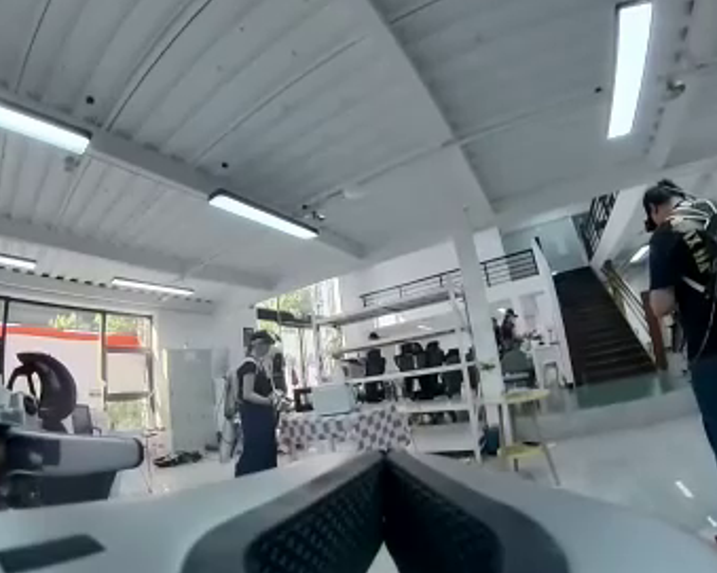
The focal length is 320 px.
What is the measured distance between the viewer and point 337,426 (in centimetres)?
223.5

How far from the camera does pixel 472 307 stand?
344.8 cm

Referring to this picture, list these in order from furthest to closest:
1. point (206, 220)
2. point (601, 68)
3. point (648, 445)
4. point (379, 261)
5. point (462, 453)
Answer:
point (379, 261) > point (206, 220) > point (462, 453) > point (648, 445) > point (601, 68)

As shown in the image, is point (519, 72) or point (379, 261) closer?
point (519, 72)

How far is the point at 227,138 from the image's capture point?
2257 mm

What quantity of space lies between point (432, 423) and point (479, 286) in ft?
6.009

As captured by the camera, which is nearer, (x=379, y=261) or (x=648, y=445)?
(x=648, y=445)

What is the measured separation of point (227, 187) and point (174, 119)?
0.886 meters

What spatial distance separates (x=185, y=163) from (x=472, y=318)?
126.22 inches

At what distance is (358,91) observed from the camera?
1978mm

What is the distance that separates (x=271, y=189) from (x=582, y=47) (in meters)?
2.769

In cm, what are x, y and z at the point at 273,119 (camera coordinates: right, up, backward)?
(-62.4, 119.9, -214.5)

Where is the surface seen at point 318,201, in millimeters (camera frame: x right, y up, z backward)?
(-420, 870, -3236)

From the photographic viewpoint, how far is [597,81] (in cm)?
175.9

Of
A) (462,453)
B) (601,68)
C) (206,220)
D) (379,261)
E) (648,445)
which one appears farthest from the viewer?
(379,261)

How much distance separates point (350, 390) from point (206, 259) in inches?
112.66

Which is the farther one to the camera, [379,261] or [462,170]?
[379,261]

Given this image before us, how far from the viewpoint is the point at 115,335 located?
4699 mm

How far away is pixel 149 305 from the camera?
516.2 centimetres

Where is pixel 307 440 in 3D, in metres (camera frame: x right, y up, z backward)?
(-0.423, -1.230, -2.399)

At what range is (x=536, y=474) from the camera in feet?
6.802

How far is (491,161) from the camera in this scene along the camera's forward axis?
2.790 m

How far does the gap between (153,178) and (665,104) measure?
426.3 cm
